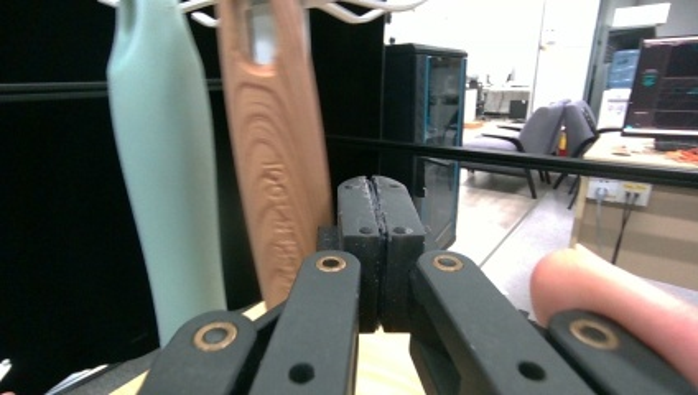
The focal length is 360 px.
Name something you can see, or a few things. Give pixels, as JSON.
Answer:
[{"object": "wooden handle", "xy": [275, 165]}]

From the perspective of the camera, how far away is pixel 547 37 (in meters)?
4.135

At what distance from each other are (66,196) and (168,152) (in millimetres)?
1063

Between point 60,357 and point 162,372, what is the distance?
1285 millimetres

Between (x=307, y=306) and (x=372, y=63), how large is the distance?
1334 mm

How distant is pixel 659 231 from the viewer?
3.917ft

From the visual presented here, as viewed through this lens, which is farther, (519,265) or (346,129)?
(519,265)

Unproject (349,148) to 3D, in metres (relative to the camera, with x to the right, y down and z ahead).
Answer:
(0.007, -0.186, 1.381)

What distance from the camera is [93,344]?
104.2 centimetres

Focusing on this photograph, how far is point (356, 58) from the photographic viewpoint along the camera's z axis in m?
1.311

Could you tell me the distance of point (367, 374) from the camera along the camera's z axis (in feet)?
1.582

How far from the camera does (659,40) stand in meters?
1.277

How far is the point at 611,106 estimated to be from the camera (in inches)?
120.05

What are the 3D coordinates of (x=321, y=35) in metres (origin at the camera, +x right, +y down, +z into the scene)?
(-0.099, -0.609, 1.343)

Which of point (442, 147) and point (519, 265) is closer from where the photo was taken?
point (442, 147)

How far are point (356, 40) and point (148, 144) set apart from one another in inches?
52.15

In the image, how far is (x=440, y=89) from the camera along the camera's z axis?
159.4cm

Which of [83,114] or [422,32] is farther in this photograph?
[422,32]
